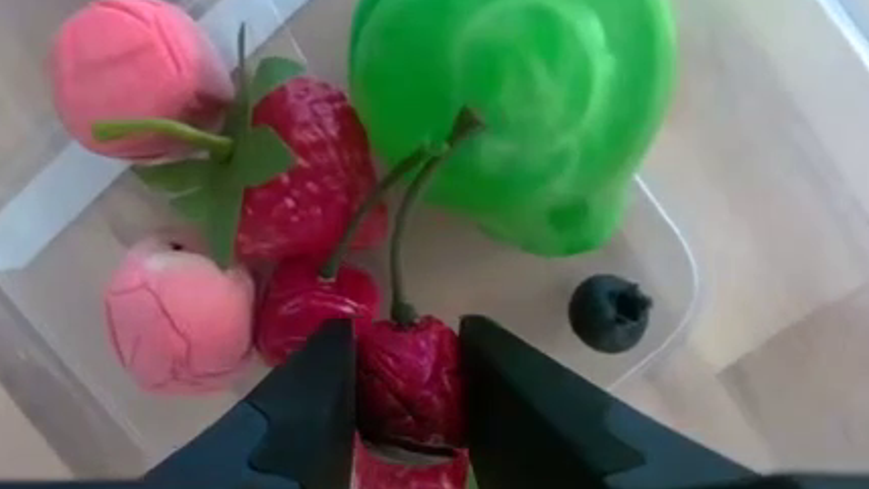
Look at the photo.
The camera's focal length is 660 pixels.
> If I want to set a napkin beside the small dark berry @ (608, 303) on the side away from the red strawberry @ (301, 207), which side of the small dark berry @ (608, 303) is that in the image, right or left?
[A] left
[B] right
[B] right
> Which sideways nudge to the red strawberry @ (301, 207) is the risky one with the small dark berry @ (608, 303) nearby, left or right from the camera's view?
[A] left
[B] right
[B] right
